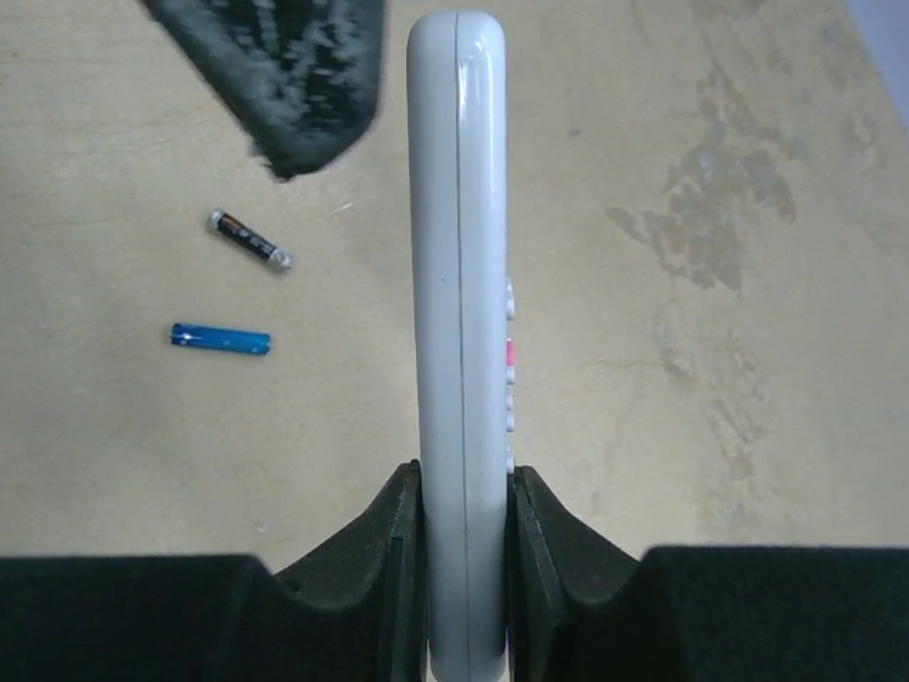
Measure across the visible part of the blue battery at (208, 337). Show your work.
True span ≈ 4.3 cm
Endpoints: (171, 333), (269, 344)
Apparent span = sqrt((269 - 171)^2 + (344 - 333)^2) = 99 px
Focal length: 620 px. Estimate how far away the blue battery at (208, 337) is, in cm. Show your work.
Depth = focal length * true span / apparent span = 620 * 4.3 / 99 = 26.9 cm
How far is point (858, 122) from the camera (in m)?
0.51
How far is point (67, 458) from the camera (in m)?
0.26
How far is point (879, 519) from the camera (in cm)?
45.7
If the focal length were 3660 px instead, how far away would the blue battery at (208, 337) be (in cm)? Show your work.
Depth = focal length * true span / apparent span = 3660 * 4.3 / 99 = 159.0 cm
